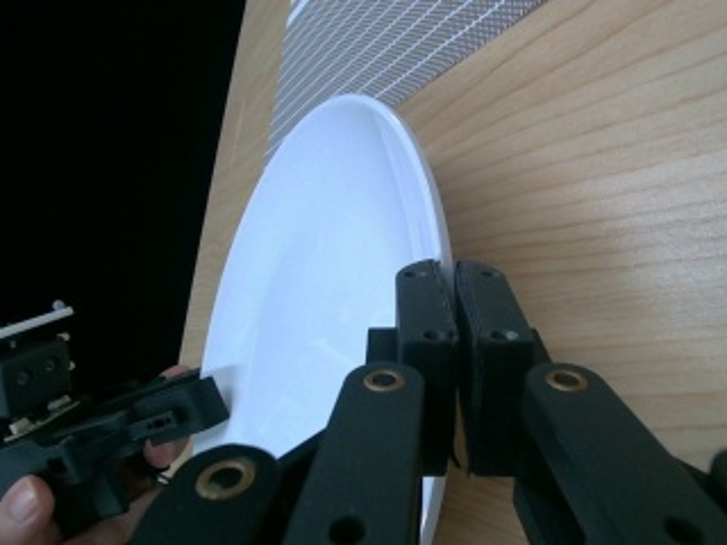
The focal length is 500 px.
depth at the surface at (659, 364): 104 millimetres.
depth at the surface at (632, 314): 111 millimetres.
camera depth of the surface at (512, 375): 73 millimetres.
